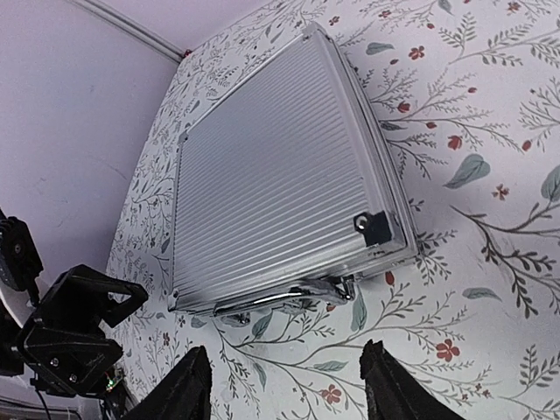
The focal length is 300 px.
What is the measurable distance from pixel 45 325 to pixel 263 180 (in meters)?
0.207

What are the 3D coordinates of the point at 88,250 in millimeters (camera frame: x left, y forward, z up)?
(464, 612, -102)

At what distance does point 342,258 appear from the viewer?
14.7 centimetres

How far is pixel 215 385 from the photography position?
259 millimetres

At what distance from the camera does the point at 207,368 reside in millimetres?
94

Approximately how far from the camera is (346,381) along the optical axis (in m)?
0.180

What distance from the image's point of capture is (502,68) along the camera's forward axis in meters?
0.164

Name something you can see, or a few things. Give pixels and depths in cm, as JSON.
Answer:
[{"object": "small black fitting", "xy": [376, 228], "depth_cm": 13.8}]

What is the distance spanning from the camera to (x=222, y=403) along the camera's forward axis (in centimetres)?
24.7

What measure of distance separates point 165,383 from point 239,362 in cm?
20.6

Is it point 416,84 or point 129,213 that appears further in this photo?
point 129,213

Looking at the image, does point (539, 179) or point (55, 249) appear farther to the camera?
point (55, 249)

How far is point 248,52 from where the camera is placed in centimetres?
43.1

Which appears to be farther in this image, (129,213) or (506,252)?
(129,213)

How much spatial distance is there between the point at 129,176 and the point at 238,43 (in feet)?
1.389

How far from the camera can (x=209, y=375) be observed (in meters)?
0.096

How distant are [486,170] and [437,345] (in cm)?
11.5

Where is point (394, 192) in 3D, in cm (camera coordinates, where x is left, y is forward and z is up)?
(-6.5, 16.3, 0.9)
